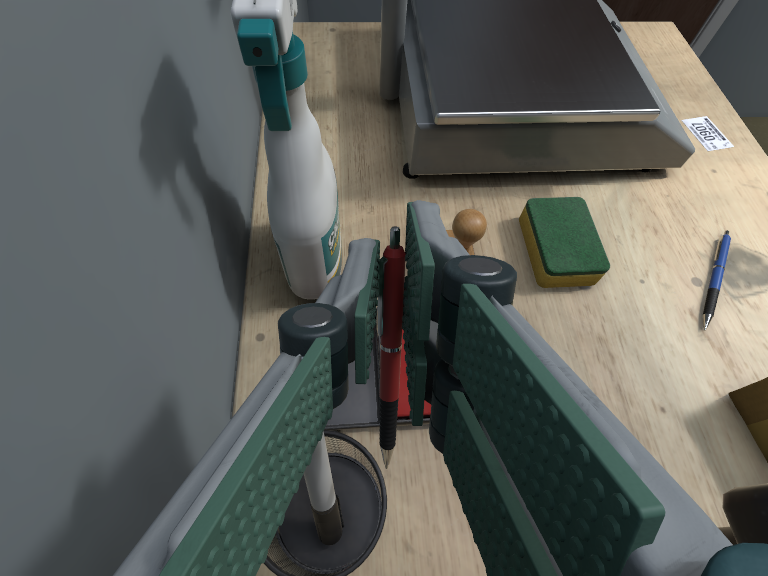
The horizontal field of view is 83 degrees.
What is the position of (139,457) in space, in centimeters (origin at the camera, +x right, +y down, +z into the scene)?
(-12.4, 8.6, 22.0)

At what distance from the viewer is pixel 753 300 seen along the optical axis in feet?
1.48

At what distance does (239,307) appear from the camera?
1.389 feet

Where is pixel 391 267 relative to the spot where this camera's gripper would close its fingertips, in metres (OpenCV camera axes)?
(0.000, -0.009, 0.011)

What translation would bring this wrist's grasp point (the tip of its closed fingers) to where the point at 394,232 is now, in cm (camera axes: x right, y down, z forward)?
(0.1, -2.3, 0.7)

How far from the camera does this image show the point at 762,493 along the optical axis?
0.19 meters

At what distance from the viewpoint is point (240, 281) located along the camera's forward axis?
16.98 inches

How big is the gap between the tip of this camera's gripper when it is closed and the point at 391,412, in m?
0.08

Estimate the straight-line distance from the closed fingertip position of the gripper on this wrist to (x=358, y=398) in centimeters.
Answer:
22.8

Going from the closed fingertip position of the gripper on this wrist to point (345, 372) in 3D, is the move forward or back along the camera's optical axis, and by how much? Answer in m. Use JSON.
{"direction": "back", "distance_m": 0.046}

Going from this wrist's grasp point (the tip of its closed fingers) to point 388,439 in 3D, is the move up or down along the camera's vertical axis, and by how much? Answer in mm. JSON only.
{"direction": "down", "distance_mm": 80}

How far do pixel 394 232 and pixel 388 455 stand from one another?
0.417ft

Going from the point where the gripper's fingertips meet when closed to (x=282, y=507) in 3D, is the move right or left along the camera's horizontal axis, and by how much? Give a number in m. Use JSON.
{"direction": "left", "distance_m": 0.026}

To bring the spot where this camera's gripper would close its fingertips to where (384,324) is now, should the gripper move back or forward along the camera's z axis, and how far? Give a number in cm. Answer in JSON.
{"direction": "forward", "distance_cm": 2.5}

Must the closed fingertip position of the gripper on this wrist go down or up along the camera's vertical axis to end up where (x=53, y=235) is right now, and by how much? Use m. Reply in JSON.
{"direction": "up", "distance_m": 0.020}

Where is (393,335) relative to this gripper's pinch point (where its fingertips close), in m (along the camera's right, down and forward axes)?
(0.001, 0.022, 0.026)

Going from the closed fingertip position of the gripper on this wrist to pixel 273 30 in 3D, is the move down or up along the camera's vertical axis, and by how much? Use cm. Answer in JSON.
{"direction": "up", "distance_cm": 11.9}

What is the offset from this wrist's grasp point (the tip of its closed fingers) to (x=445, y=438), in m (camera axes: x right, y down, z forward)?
(0.015, 0.046, -0.044)
